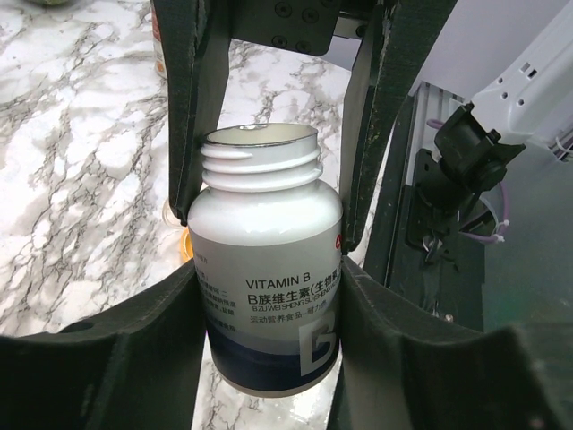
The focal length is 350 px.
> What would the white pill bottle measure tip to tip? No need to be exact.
3 inches
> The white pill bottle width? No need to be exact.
2 inches
